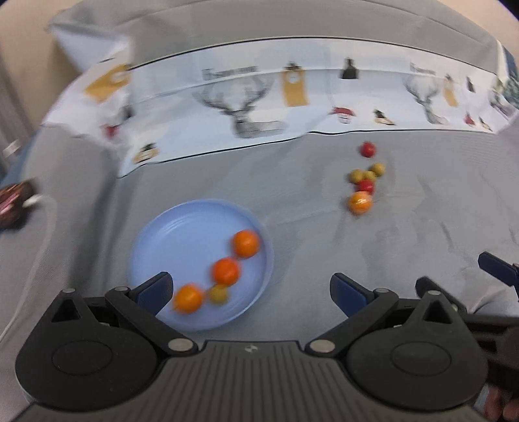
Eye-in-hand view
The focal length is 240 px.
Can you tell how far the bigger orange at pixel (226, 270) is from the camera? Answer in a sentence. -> From where the picture was taken, the bigger orange at pixel (226, 270) is about 29.6 cm away.
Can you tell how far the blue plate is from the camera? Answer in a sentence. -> From where the picture was taken, the blue plate is about 35.1 cm away.
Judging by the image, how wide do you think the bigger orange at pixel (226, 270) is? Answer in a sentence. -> The width across the bigger orange at pixel (226, 270) works out to 3.7 cm.
